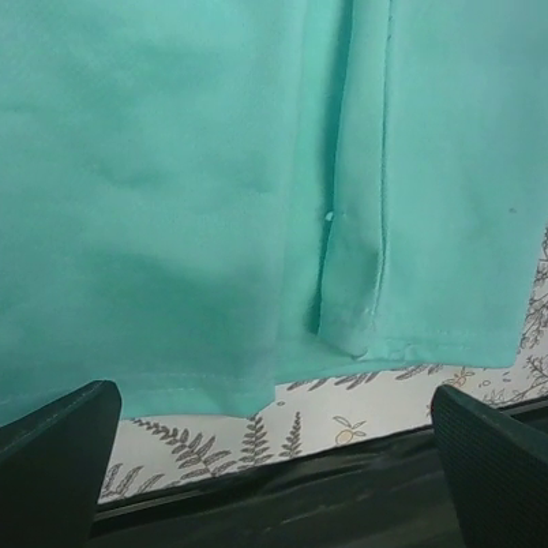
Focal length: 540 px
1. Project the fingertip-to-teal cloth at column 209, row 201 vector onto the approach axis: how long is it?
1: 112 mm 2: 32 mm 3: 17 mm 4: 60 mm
4
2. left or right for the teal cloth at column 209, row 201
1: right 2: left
2
